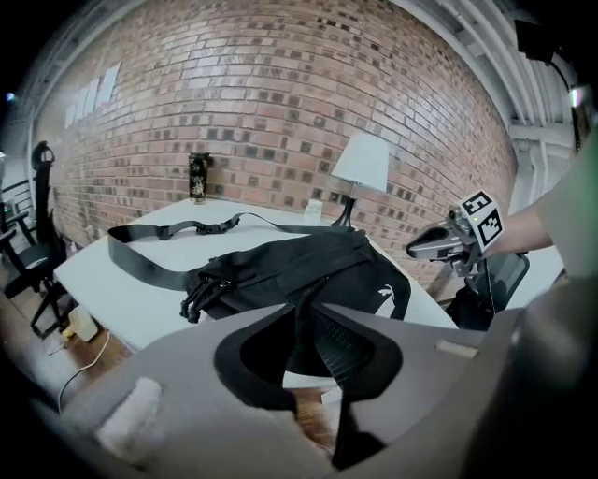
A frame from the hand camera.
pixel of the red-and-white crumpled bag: not in this picture
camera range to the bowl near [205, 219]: not in frame
